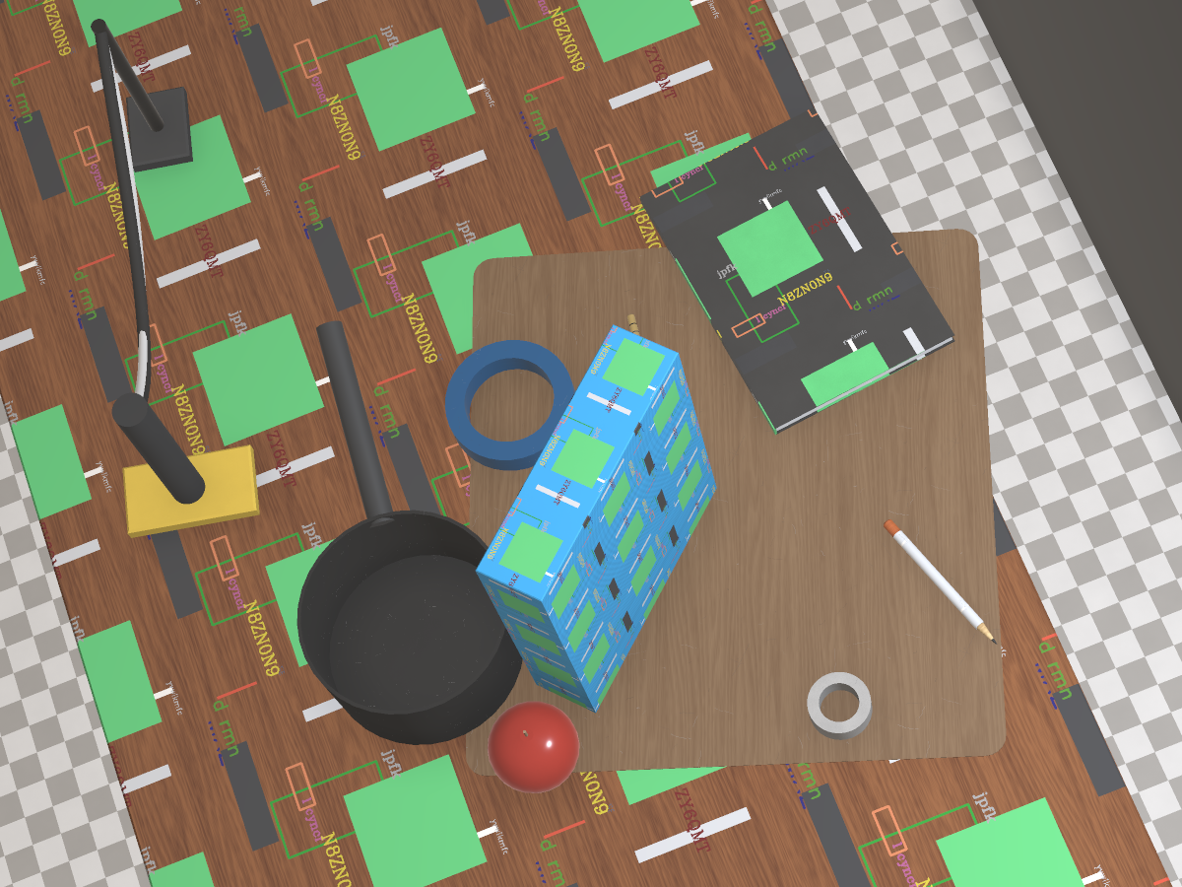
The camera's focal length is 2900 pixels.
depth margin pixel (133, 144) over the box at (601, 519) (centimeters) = 45
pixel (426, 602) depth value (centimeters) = 239
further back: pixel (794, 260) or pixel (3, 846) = pixel (3, 846)
